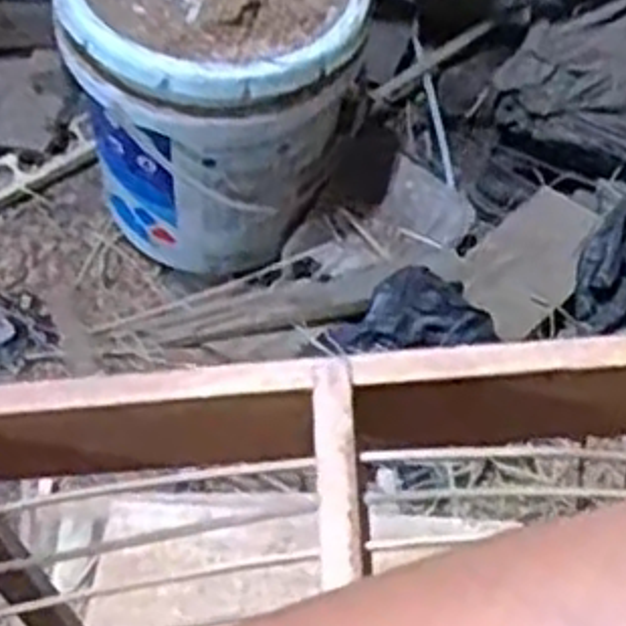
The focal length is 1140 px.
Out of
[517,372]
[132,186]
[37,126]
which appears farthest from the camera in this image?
[37,126]

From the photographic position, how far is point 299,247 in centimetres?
125.9

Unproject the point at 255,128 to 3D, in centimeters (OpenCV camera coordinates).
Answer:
(-5.5, -17.6, 108.9)

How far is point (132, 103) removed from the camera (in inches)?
42.40

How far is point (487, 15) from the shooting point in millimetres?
1538

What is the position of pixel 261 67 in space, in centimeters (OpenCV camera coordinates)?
(-4.5, -21.7, 101.1)

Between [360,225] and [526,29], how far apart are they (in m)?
0.447

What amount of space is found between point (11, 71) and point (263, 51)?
1.718 feet

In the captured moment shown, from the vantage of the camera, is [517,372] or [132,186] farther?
[132,186]

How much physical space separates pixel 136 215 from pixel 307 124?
0.252 m

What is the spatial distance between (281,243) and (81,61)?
0.307 m

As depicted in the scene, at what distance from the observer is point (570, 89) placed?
4.423ft

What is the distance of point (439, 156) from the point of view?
1486 mm

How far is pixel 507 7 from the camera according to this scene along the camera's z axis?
60.51 inches

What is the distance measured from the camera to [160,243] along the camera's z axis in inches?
50.70

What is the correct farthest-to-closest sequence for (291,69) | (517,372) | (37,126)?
(37,126) → (291,69) → (517,372)

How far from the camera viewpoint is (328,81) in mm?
1062

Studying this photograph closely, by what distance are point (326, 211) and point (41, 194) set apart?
37.0cm

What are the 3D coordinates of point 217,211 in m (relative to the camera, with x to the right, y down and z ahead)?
(-0.102, -0.108, 1.215)

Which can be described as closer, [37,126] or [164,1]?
[164,1]

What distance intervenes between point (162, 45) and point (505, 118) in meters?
0.489

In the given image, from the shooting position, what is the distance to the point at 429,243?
1.248 meters

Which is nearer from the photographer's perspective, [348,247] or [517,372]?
[517,372]
